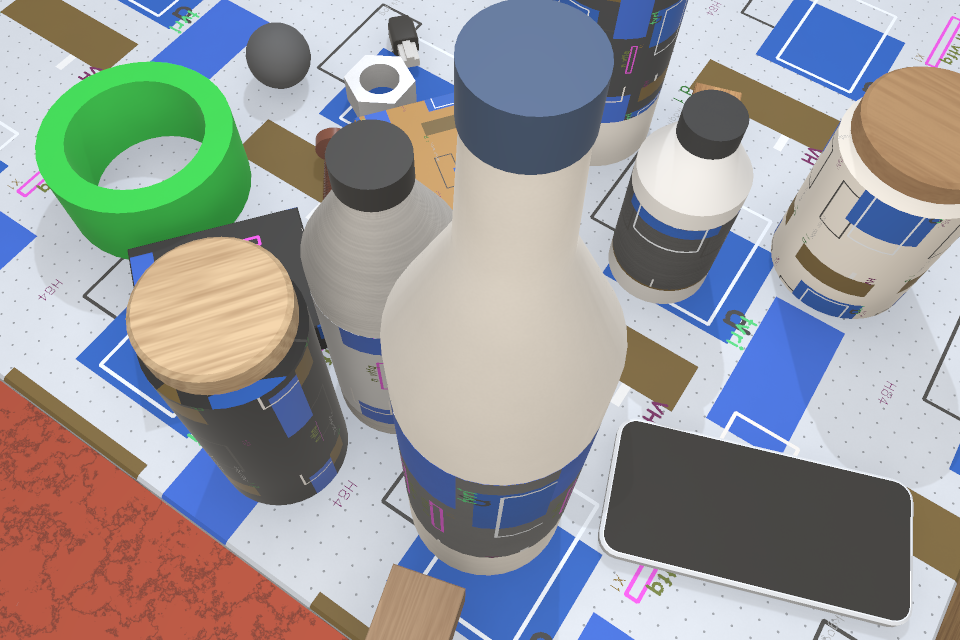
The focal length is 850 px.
Operator: From this vantage point, how far off is the plug near column 404, row 39?
Robot: 55.0 centimeters
Operator: Find the distance between the nut near column 376, row 77 and the camera.
Robot: 54.1 centimeters
Operator: Would the ball near column 278, row 55 be farther from the viewpoint than the point at column 575, row 23? Write 1 for yes and 0 for no.
Robot: 1
Operator: Find the distance between the point at column 668, row 471 and the camera.
Robot: 42.6 centimeters
Operator: Answer this for the image: the point at column 197, row 326 closer to the camera than the point at column 670, row 248? Write 1 for yes and 0 for no.
Robot: 1
